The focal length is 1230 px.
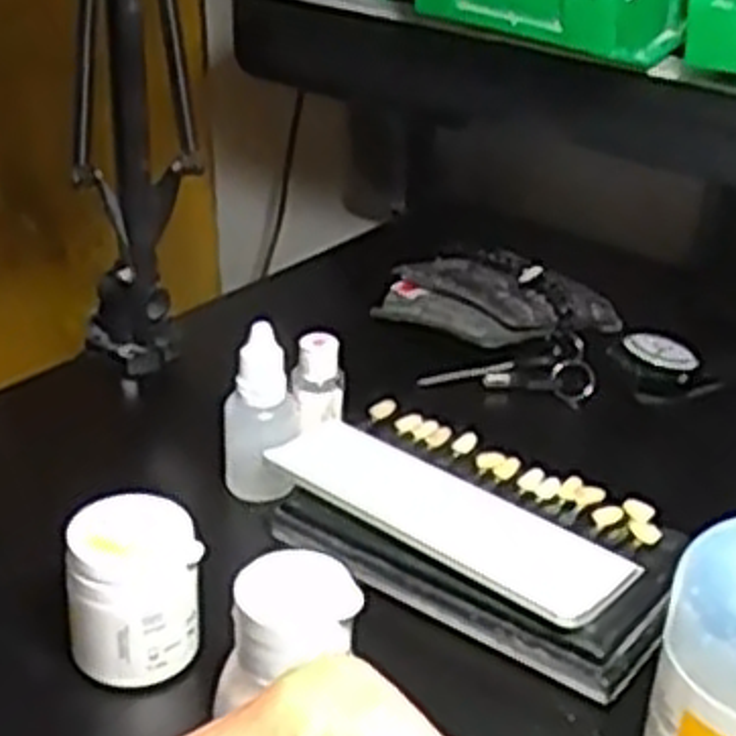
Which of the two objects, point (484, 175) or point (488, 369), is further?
point (484, 175)

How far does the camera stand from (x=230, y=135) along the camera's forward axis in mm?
960

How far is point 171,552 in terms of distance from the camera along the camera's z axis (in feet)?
1.370

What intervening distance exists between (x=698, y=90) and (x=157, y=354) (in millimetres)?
299

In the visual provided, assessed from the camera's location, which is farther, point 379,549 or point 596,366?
point 596,366

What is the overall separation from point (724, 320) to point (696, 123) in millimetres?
261

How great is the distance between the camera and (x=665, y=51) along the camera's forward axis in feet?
1.654

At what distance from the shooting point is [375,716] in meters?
0.194

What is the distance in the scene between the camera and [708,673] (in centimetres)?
30.6

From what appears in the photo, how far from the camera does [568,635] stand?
0.433m

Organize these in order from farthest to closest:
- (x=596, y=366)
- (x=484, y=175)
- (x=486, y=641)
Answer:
(x=484, y=175)
(x=596, y=366)
(x=486, y=641)

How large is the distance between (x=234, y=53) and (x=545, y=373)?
0.408 m

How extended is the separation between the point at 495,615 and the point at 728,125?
0.227m

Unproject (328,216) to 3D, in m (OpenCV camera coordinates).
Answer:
(-0.029, -0.111, 0.905)

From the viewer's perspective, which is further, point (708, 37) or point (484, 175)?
point (484, 175)

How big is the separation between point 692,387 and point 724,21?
204mm

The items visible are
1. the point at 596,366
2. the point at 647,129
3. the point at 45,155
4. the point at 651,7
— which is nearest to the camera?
the point at 651,7

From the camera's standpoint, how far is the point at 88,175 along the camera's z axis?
1.853 feet

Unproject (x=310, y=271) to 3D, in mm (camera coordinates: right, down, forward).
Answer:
(-36, -59, 757)

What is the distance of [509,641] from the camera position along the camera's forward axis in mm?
442

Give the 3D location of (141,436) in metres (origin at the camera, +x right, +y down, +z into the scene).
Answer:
(-0.113, 0.034, 0.614)

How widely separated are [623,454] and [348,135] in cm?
35.5

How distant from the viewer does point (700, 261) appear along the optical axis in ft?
2.519
